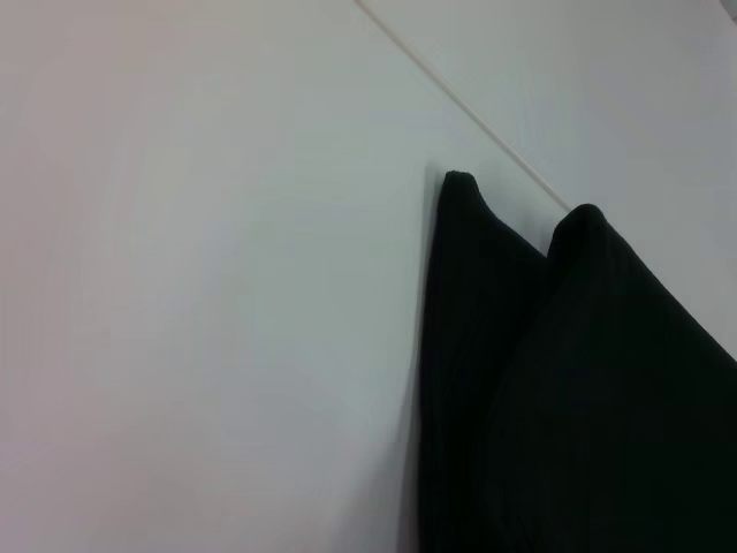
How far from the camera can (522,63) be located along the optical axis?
370 mm

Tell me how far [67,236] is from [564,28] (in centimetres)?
36.0

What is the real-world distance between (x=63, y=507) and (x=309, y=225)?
0.11m

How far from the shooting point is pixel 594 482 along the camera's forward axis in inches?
10.63

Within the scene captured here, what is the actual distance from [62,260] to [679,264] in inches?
14.82

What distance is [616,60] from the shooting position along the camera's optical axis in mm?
478

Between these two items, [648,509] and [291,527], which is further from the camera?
[648,509]

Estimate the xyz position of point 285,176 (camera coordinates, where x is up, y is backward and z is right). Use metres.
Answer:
(0.032, -0.220, -0.024)

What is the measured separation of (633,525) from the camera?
27.9 cm

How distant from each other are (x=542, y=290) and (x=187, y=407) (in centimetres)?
17.4

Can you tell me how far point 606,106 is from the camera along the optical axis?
435 mm

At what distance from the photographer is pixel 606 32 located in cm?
48.2

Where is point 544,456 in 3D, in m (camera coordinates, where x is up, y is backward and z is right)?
(-0.063, -0.253, 0.066)

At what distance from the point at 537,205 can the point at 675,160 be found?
0.22 m

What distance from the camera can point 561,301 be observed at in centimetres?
29.2

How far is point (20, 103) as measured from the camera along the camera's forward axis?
16.8cm

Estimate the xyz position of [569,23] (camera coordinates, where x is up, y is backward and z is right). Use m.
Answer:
(0.159, -0.439, 0.129)

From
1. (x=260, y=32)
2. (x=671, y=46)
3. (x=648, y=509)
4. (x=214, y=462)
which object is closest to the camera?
(x=214, y=462)

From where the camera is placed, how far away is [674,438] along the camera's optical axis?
12.51 inches

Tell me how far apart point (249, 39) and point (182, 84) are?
0.123ft

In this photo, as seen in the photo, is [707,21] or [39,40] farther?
[707,21]

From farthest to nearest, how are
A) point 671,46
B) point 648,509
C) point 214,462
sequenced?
1. point 671,46
2. point 648,509
3. point 214,462
